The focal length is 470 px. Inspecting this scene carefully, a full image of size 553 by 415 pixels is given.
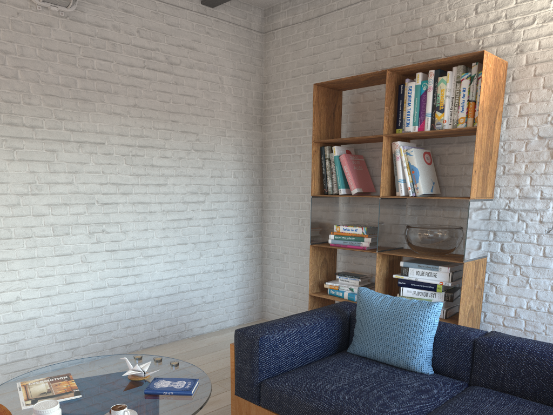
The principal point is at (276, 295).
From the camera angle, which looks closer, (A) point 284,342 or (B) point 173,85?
(A) point 284,342

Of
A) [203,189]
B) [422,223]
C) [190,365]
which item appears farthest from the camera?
[203,189]

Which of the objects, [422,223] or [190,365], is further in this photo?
[422,223]

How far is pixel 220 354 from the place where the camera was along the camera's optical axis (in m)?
4.03

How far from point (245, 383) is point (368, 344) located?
738 millimetres

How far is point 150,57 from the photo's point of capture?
12.3 ft

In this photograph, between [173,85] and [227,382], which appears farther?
[173,85]

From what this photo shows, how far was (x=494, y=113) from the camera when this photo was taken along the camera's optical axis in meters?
2.98

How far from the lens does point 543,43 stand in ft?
9.48

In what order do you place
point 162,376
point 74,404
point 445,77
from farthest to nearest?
point 445,77
point 162,376
point 74,404

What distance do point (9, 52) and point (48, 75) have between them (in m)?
0.25

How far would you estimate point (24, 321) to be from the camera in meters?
3.39

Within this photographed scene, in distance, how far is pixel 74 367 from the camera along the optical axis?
2600 mm

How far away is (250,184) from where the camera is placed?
4.69 metres

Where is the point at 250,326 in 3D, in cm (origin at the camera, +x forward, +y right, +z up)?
(261, -15, -17)

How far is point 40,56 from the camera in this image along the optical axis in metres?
3.20

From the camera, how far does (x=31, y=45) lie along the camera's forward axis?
10.3ft

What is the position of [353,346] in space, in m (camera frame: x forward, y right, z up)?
(2.81, 0.46, -0.30)

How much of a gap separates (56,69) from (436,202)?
2.88 meters

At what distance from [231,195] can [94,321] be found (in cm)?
174

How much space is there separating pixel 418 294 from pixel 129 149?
98.2 inches

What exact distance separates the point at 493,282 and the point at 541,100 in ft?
3.93

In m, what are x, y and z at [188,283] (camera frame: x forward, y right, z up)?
(4.34, -0.81, 0.11)
